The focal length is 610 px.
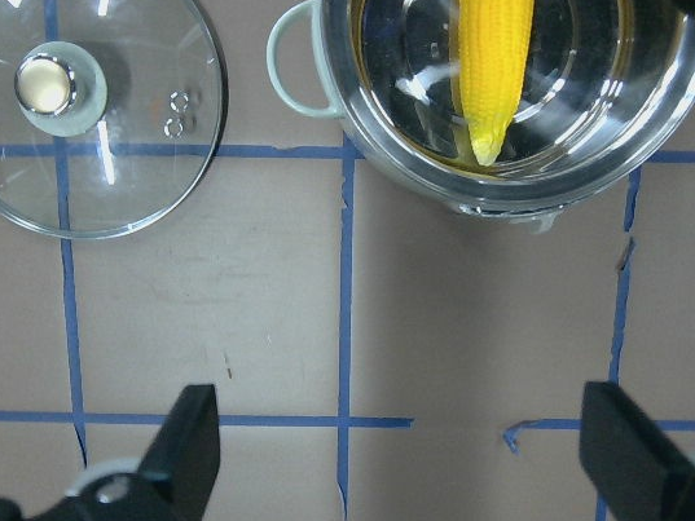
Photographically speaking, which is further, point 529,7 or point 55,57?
point 55,57

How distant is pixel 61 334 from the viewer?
1.754ft

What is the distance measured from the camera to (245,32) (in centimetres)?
48.4

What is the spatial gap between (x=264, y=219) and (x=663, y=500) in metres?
0.43

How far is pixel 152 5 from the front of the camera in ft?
1.58

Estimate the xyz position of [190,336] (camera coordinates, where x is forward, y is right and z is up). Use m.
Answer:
(0.534, -0.137, -0.067)

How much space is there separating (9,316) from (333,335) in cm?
28.3

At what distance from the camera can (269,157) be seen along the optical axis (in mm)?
503

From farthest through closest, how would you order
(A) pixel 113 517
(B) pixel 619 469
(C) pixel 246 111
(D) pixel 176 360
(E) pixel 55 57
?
(D) pixel 176 360
(C) pixel 246 111
(E) pixel 55 57
(B) pixel 619 469
(A) pixel 113 517

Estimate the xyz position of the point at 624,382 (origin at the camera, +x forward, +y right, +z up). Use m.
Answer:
(0.534, 0.245, -0.108)

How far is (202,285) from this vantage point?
1.721 ft

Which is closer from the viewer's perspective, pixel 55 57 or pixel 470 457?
pixel 55 57

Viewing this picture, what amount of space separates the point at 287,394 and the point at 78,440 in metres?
0.20

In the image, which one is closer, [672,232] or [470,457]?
[672,232]

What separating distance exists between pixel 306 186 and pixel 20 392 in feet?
1.04

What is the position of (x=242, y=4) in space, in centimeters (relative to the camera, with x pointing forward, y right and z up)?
(47.9, -8.3, 20.4)

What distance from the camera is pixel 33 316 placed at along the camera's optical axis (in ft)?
1.74

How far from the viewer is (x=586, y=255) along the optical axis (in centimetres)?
51.3

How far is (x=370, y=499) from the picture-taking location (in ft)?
1.84

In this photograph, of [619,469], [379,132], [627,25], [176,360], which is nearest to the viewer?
[619,469]

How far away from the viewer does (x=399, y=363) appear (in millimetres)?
535

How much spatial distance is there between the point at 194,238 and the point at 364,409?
0.21 metres

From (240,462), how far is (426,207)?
0.29m
